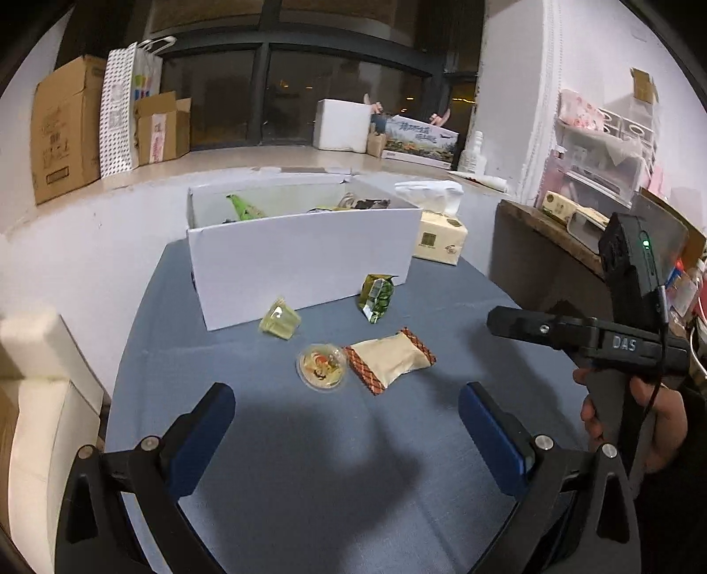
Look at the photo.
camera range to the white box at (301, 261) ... 0.284 meters
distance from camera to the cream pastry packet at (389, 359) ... 0.259 meters
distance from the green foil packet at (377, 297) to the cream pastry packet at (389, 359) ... 0.079 meters
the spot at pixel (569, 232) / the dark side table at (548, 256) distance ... 0.491 meters
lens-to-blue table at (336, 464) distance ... 0.183 meters
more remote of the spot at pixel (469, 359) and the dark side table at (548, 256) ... the dark side table at (548, 256)
